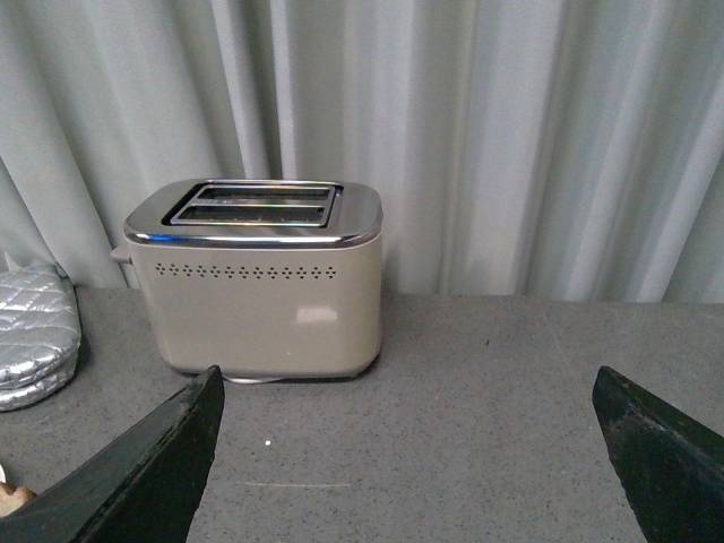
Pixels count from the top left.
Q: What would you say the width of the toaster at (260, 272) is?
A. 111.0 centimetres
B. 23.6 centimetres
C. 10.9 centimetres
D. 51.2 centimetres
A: B
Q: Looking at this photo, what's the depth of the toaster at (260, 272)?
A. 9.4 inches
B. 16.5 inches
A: B
